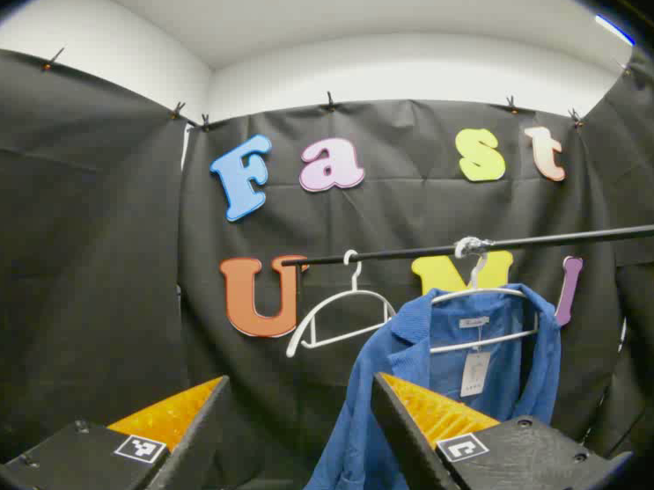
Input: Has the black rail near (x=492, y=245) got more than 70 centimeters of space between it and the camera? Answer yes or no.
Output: no
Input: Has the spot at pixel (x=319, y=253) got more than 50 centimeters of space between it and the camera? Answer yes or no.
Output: yes
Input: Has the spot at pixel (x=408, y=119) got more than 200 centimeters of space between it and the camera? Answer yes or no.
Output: no
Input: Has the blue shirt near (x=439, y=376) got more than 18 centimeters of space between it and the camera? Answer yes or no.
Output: yes
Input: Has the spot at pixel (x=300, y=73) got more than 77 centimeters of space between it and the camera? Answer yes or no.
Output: yes
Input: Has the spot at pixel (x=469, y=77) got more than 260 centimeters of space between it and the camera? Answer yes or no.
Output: no
